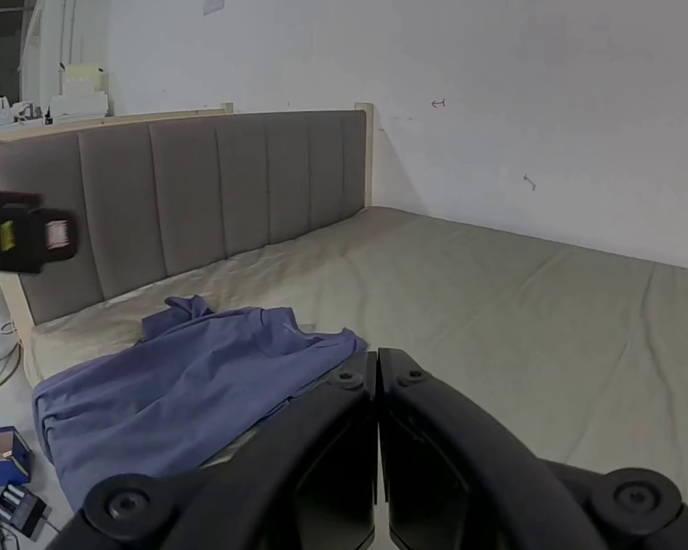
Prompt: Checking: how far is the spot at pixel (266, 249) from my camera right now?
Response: Roughly 974 mm.

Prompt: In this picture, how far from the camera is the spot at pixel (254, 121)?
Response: Roughly 796 mm.

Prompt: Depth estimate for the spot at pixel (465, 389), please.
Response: Roughly 499 mm.

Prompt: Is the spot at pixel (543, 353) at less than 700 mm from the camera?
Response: Yes.

